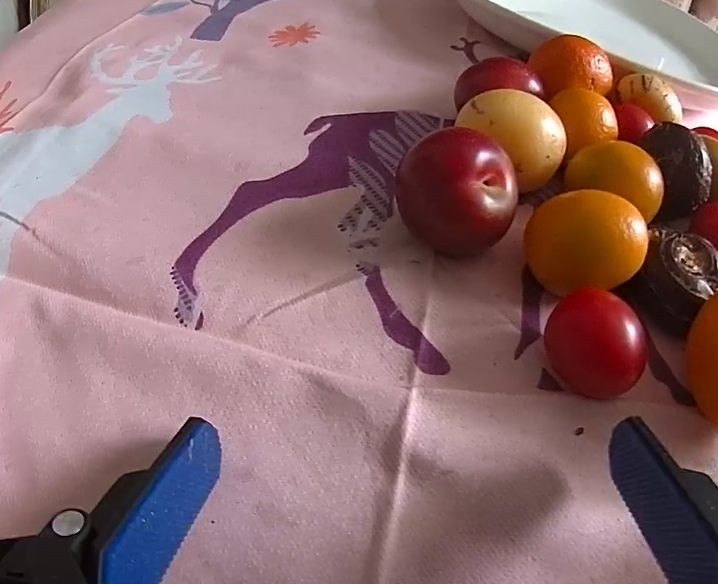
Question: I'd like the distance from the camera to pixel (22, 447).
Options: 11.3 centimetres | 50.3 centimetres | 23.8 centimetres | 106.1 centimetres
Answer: 11.3 centimetres

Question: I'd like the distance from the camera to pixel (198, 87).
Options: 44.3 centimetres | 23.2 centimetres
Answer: 23.2 centimetres

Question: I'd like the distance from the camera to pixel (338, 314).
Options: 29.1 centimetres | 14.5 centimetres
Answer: 14.5 centimetres

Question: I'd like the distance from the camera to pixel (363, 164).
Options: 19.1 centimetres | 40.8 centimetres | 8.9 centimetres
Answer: 19.1 centimetres

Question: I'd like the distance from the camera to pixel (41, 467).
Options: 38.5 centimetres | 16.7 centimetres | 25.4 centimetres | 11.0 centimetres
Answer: 11.0 centimetres

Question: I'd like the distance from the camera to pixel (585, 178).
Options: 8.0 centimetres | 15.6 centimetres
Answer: 15.6 centimetres

